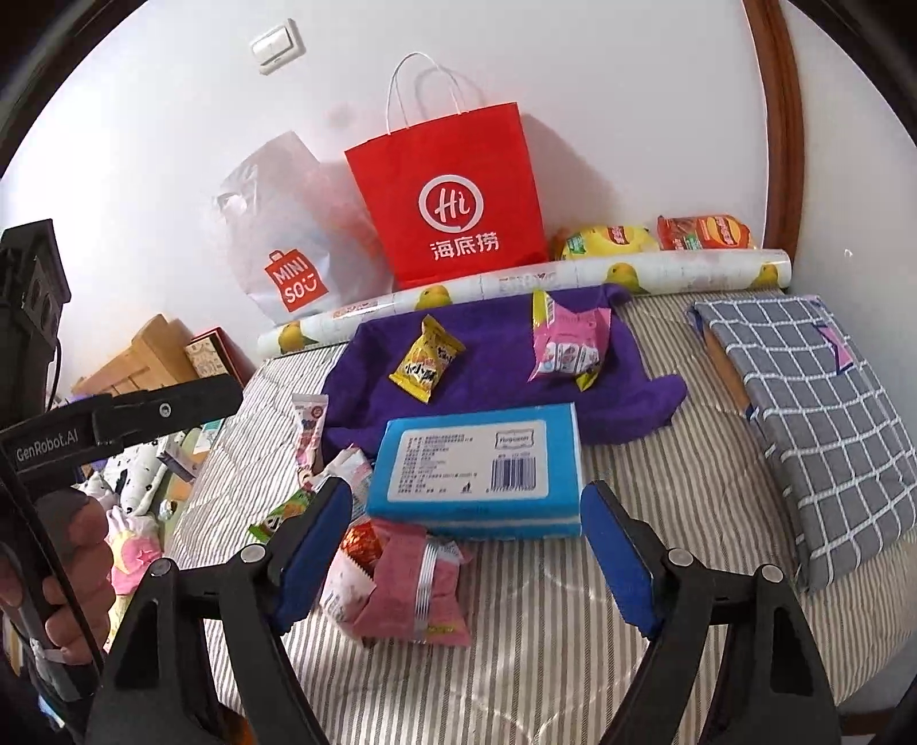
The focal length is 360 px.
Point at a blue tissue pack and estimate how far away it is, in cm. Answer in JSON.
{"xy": [485, 474], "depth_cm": 23.8}
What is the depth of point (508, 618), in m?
0.213
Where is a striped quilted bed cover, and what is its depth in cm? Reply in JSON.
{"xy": [552, 661], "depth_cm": 18.3}
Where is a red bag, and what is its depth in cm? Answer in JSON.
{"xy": [447, 187], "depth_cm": 39.9}
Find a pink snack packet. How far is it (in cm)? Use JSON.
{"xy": [412, 603], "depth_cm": 19.8}
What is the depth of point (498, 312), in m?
0.445
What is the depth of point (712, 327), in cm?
31.1
